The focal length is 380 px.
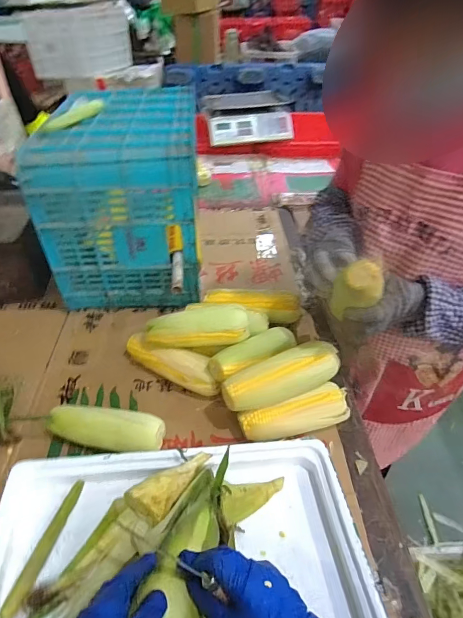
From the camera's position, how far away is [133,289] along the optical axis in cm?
81.1

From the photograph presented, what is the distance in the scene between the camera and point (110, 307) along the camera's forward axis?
832mm

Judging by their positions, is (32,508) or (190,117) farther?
(190,117)

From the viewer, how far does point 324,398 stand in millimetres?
614

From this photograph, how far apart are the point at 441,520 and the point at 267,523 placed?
1.332 meters

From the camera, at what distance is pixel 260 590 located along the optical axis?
1.129ft

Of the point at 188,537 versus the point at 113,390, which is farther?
the point at 113,390

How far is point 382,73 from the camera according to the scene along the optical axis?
2.019 ft

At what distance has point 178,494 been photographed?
47.9 centimetres

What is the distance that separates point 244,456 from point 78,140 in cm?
63.1

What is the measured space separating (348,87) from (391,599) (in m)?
0.743

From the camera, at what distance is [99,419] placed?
54.3 centimetres

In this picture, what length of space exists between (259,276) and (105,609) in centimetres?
77.2

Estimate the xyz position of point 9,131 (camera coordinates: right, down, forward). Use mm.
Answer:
(-723, -569, 1199)

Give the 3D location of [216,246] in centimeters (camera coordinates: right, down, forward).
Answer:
(-4.8, -17.4, 109.3)

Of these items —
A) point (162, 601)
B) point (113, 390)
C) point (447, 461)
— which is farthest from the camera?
point (447, 461)

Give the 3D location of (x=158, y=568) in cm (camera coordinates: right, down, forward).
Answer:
(-8.0, 28.1, 38.0)

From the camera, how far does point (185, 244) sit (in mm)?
741

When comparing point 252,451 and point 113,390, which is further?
point 113,390

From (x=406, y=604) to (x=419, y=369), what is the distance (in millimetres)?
403

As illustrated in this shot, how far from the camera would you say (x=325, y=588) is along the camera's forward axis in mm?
445

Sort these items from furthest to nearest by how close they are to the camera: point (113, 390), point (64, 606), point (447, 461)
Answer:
point (447, 461) → point (113, 390) → point (64, 606)

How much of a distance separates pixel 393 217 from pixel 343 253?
0.104 metres
